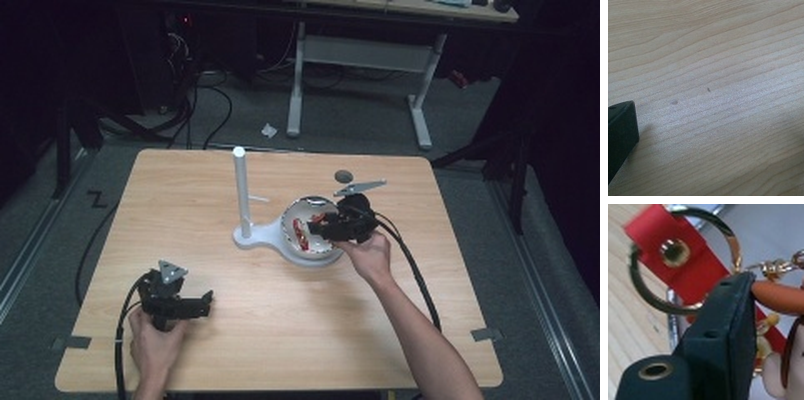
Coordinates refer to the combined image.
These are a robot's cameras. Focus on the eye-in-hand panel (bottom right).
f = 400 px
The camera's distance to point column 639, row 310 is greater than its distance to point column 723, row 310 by 17.4 cm.
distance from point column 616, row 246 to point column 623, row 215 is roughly 2.8 cm
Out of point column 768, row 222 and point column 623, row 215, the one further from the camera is point column 623, row 215.
